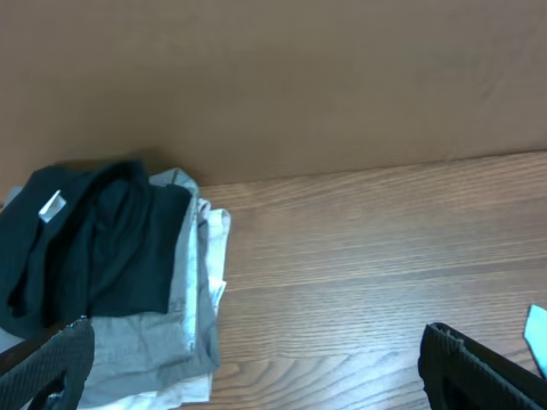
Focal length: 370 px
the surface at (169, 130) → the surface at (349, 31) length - 22 cm
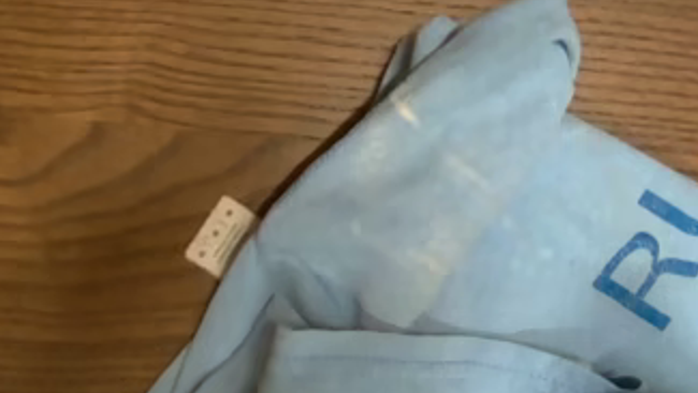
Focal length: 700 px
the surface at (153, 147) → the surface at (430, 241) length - 10 cm
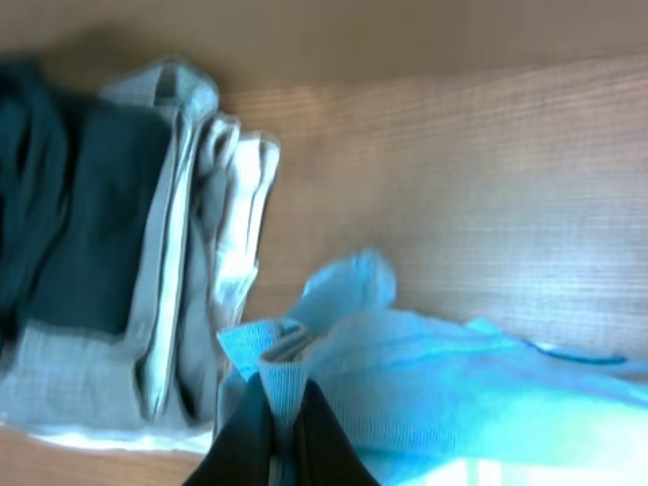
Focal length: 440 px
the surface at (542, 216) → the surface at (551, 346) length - 9 cm
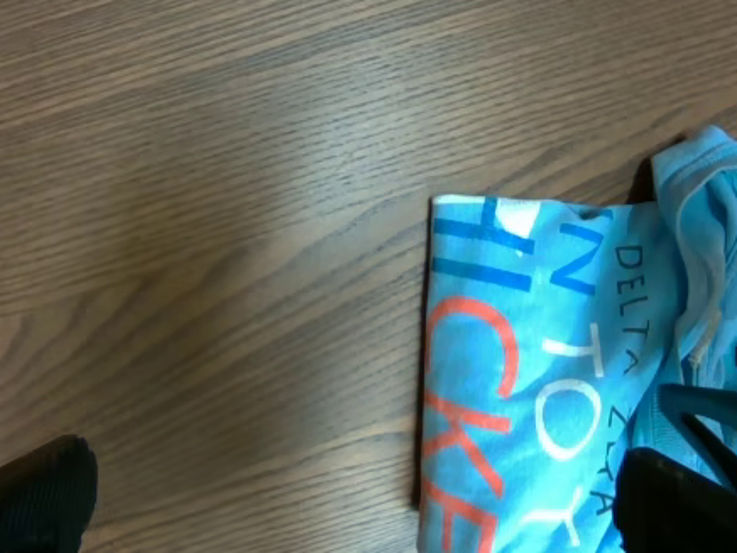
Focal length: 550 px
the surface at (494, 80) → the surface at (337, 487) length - 24 cm
